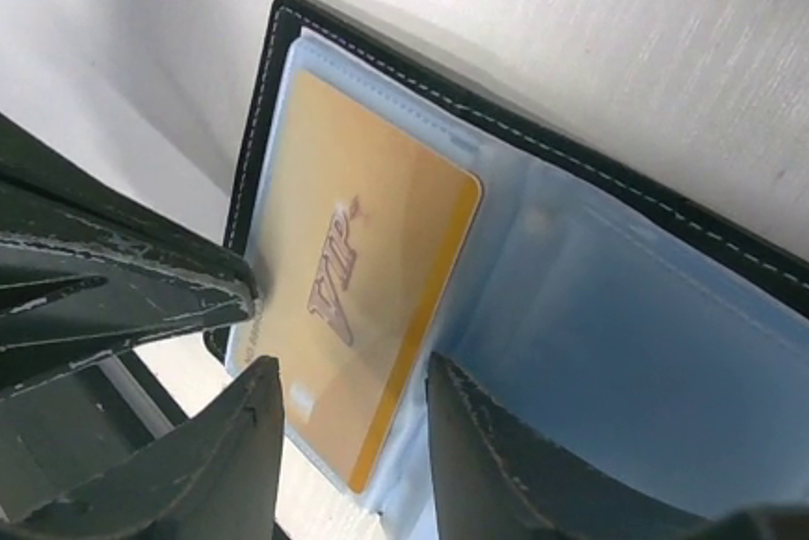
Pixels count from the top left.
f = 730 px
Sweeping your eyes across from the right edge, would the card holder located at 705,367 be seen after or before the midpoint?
before
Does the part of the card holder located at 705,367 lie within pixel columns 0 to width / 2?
no
